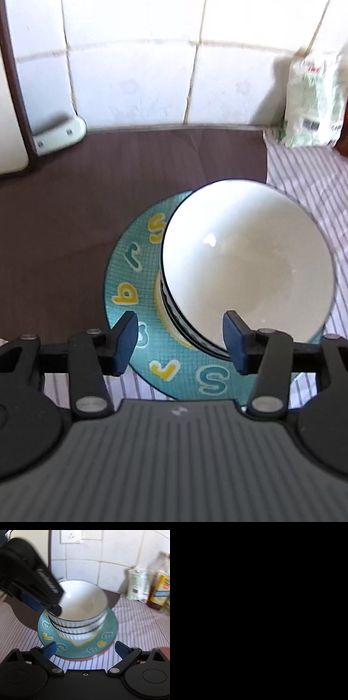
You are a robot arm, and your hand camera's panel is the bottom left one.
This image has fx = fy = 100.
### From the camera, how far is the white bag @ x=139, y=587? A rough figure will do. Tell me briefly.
Measured from the camera, the white bag @ x=139, y=587 is 33 cm away.

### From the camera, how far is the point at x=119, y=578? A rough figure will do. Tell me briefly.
Measured from the camera, the point at x=119, y=578 is 38 cm away.

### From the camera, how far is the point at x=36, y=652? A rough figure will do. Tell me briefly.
Measured from the camera, the point at x=36, y=652 is 8 cm away.

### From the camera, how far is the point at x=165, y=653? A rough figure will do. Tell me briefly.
Measured from the camera, the point at x=165, y=653 is 20 cm away.

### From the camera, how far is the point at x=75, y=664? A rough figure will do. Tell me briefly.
Measured from the camera, the point at x=75, y=664 is 19 cm away.

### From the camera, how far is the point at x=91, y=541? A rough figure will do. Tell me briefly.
Measured from the camera, the point at x=91, y=541 is 30 cm away.

